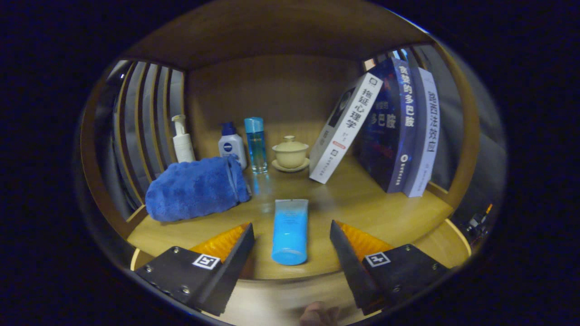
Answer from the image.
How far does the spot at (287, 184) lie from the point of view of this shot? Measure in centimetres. 27.3
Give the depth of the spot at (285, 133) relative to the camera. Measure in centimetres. 38.4
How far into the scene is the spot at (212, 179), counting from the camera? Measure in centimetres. 17.9
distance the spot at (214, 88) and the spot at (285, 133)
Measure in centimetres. 25.7
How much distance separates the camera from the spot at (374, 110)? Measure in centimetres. 24.4
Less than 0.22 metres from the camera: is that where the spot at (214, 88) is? No.
